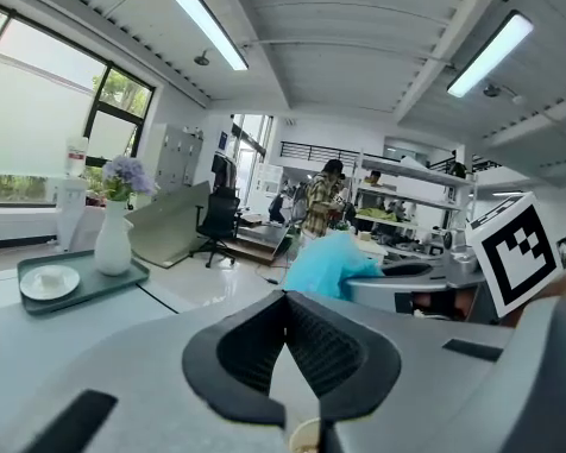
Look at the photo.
Calculate the distance from the point at [384, 149] to the bag seen at [325, 265].
[A] 17.0 m
[B] 9.5 m
Answer:
[B]
Would you say the point at [221, 115] sits under 6.9 m away from the camera?
[A] No
[B] Yes
Answer:
[B]
What's the distance to the bag seen at [325, 265] from the camera position?
[A] 0.3 m
[B] 0.2 m
Answer:
[B]
